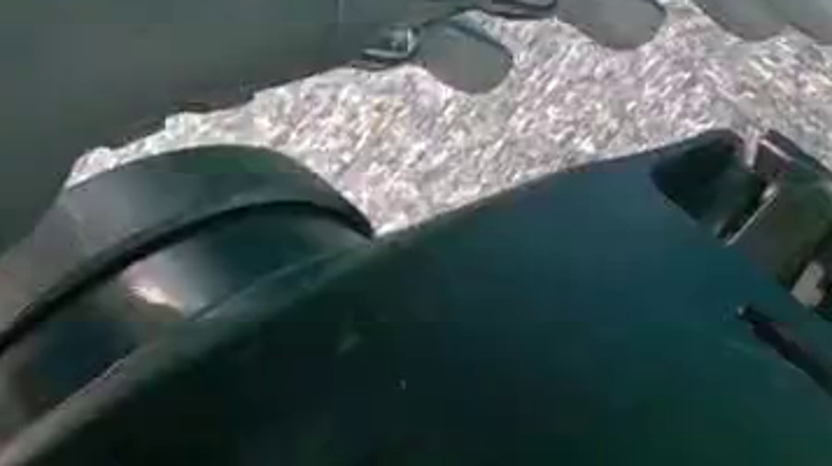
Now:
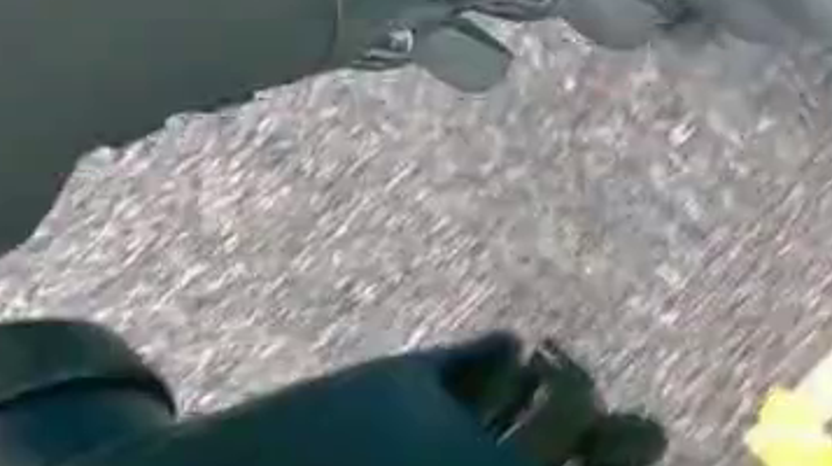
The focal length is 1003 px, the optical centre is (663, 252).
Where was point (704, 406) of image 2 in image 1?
out of view
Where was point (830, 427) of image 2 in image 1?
out of view
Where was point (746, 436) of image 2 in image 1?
out of view
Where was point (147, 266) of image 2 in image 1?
[380, 146]
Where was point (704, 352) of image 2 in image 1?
out of view
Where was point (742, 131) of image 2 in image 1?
out of view
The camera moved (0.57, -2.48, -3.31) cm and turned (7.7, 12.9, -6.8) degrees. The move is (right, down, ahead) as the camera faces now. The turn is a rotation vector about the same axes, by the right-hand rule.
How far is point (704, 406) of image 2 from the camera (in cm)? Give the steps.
Same point in image 1: out of view, so can't triangulate
Depth ≈ 63.1 cm
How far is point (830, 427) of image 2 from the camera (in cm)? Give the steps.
Same point in image 1: out of view, so can't triangulate
Depth ≈ 62.7 cm
